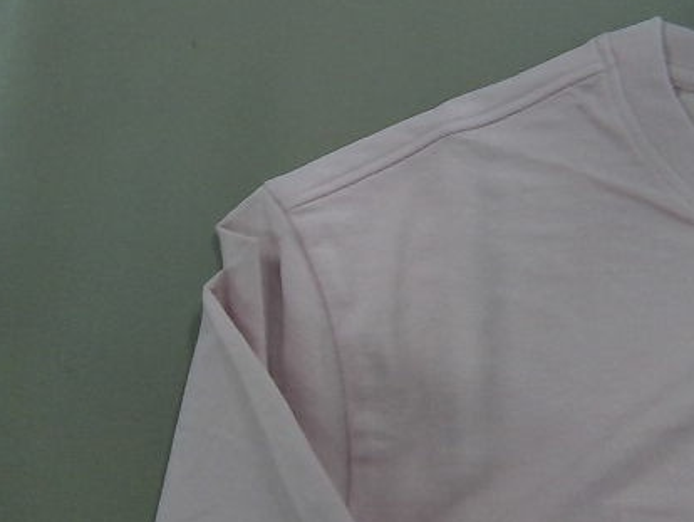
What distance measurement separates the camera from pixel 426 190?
0.890 ft

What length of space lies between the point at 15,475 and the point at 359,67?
187 millimetres

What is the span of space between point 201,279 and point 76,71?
4.30 inches

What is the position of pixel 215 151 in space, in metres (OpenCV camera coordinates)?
(-0.049, -0.041, 0.289)

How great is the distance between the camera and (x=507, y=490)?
233 mm

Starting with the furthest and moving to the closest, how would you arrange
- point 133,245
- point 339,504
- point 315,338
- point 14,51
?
1. point 14,51
2. point 133,245
3. point 315,338
4. point 339,504

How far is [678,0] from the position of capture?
0.29 meters

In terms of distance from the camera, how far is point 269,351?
0.843ft

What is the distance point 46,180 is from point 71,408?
90 millimetres

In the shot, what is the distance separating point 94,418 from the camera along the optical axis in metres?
0.26

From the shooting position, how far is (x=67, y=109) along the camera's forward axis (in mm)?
305

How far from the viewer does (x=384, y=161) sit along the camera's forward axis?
0.911 feet

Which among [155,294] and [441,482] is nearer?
[441,482]

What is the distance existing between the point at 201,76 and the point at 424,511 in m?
0.18

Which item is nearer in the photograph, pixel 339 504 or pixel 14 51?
pixel 339 504

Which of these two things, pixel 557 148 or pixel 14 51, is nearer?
pixel 557 148

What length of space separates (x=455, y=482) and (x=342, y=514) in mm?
36

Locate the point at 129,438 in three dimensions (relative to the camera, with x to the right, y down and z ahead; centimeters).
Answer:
(-7.0, 5.8, 25.3)

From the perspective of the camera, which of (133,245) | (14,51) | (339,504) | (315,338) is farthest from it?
(14,51)

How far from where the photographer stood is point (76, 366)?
10.43 inches

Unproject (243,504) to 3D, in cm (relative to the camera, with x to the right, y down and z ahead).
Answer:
(-3.1, 7.3, 23.5)

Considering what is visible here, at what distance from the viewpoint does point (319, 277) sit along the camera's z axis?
26.2 centimetres

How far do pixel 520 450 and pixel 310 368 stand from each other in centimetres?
6.9
